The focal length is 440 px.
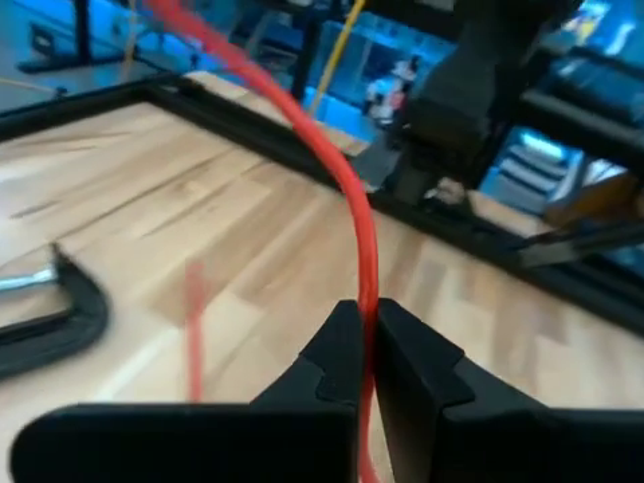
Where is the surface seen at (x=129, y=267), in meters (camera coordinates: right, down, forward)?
(-0.150, 0.020, 0.336)

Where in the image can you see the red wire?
(366, 255)

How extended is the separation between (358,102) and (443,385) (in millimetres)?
3338

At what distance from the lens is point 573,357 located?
1.329 feet

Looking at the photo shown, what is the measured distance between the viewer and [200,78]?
0.674 m

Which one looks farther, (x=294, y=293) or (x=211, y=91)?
(x=211, y=91)

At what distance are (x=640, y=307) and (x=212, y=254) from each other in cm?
46.9

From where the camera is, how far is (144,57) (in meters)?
3.059

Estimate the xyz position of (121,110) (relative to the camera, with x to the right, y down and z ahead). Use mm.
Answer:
(-249, -162, 536)

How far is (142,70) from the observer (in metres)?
2.867

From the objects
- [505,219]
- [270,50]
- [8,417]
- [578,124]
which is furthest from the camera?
[270,50]

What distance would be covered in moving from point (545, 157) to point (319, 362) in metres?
3.006

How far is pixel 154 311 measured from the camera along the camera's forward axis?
309mm

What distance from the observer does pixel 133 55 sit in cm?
300.0

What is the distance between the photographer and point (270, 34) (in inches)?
106.39

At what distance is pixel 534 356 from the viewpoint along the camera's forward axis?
390 mm

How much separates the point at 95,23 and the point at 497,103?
3.449 m

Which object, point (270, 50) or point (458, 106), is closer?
point (458, 106)
